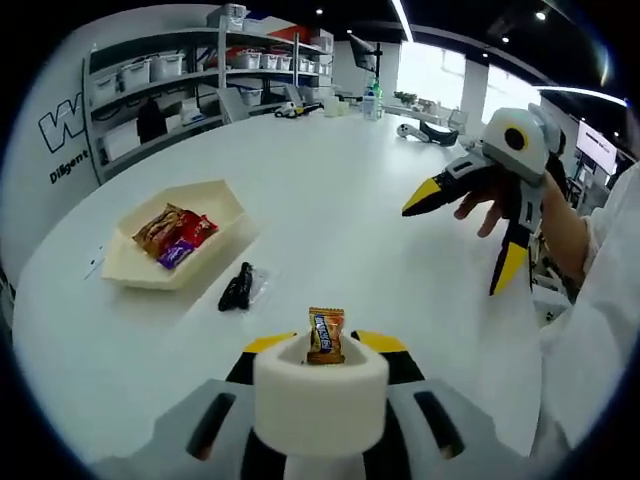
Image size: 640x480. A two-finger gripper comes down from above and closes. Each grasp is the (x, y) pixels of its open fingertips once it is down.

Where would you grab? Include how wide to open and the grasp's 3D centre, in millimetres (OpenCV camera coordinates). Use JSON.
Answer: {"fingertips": [[223, 284], [264, 298]], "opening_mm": 44, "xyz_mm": [-73, 46, 176]}

